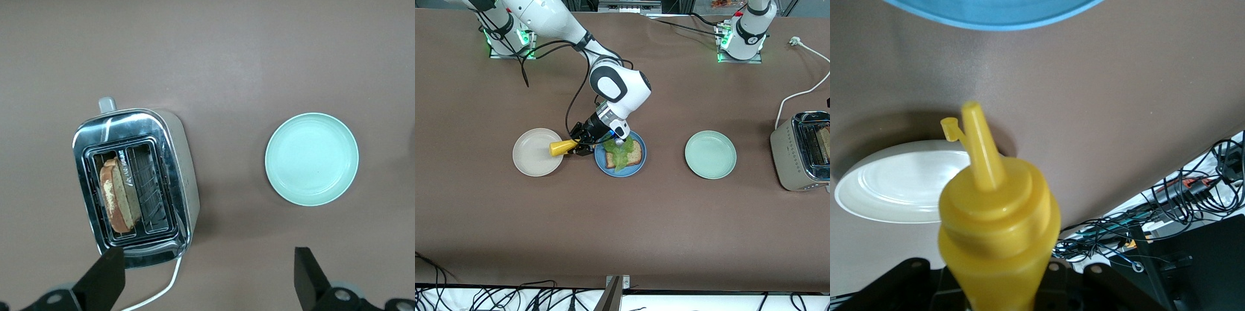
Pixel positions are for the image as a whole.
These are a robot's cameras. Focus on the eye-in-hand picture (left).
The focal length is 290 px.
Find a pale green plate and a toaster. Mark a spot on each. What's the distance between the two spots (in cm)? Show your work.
Pale green plate: at (312, 158), depth ≈ 62.0 cm
Toaster: at (177, 178), depth ≈ 44.3 cm
Offset across the image ≈ 25.9 cm
Depth offset = 62.0 − 44.3 = 17.7 cm
Total distance = √(offset across the image² + depth offset²) = √(25.9² + 17.7²) = 31.4 cm
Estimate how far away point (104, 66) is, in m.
0.60
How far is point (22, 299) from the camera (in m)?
0.65
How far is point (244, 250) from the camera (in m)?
0.65
